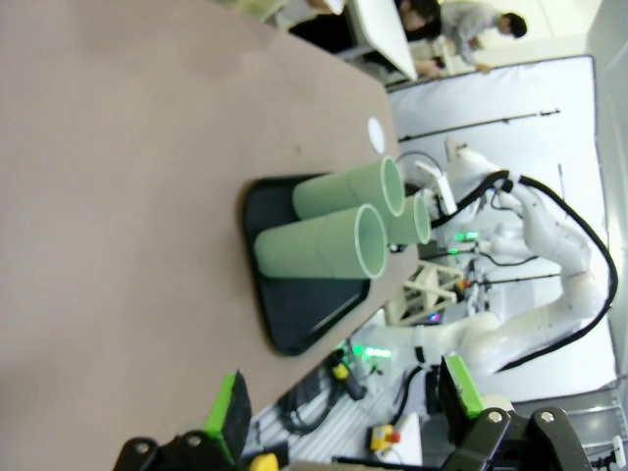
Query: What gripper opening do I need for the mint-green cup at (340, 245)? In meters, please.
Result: Something like 0.073 meters.
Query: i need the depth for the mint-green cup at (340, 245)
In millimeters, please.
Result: I'd say 390 millimeters.
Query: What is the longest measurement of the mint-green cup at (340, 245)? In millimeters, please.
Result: It comes to about 169 millimeters.
